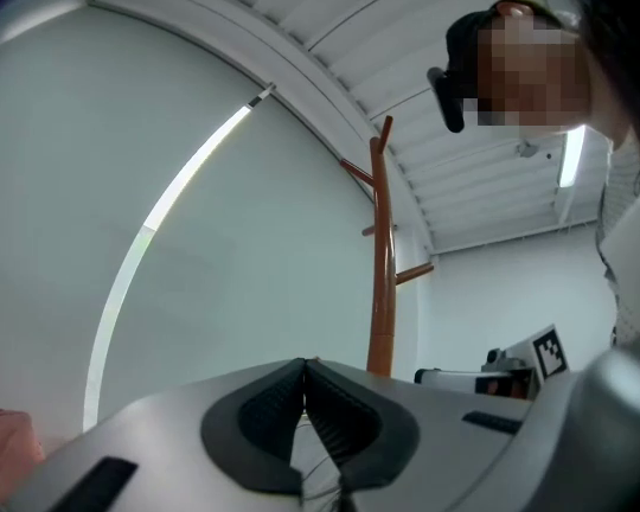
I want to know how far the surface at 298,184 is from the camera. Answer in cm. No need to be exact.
I'd say 92 cm.
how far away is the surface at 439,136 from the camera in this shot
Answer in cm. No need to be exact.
134 cm.
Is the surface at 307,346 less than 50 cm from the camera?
No
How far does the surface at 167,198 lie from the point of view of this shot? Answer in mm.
Close to 433 mm.
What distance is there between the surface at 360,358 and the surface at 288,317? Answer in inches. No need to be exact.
Straight line: 25 in.
